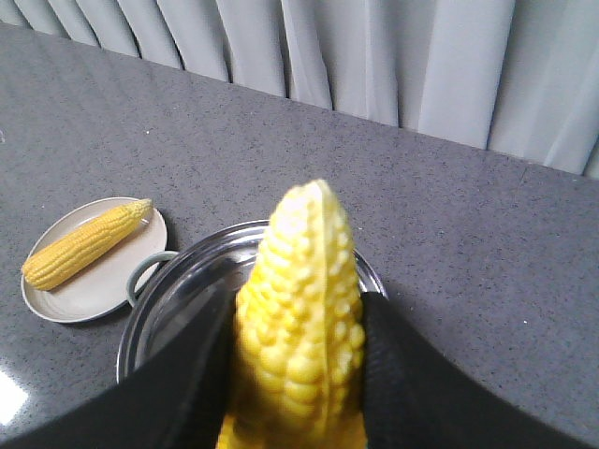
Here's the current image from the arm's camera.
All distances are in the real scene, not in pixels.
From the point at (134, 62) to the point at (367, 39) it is 55.9 cm.
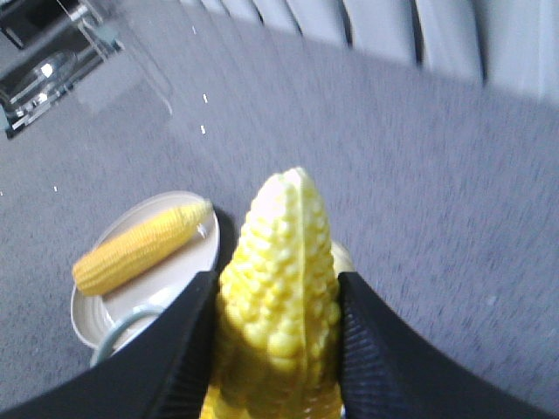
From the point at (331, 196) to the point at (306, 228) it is 36.3 cm.
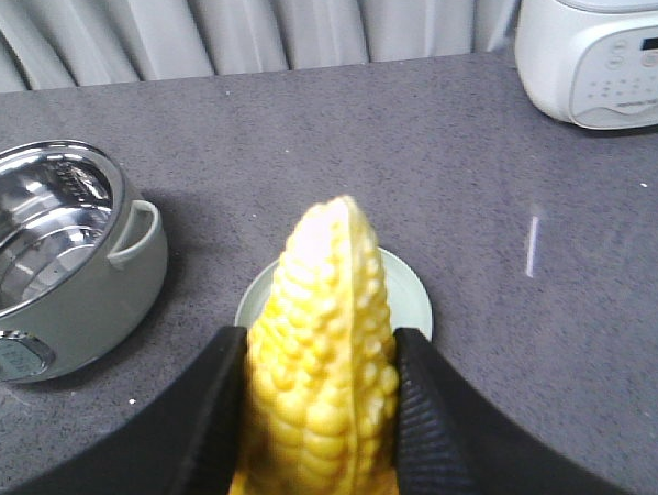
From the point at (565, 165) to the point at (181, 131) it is 51.8 cm.
